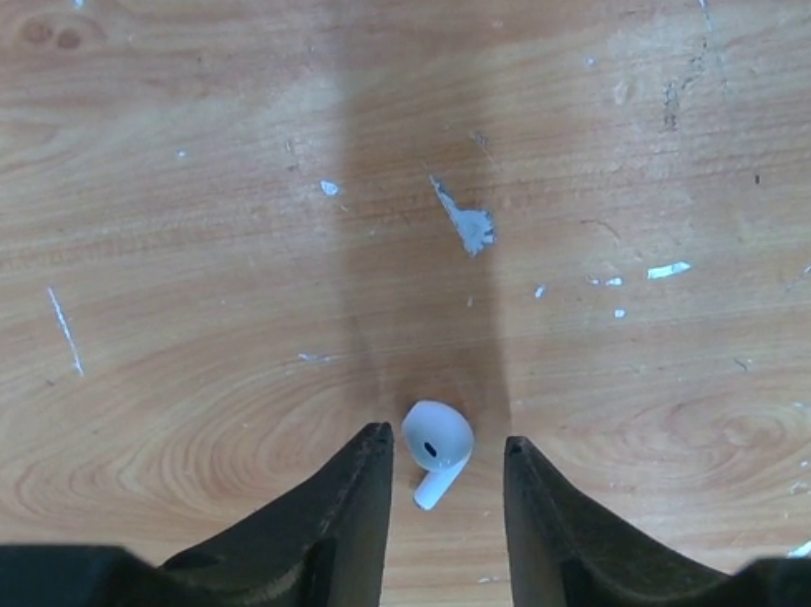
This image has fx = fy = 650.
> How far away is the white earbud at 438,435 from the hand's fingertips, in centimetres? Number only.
0.3
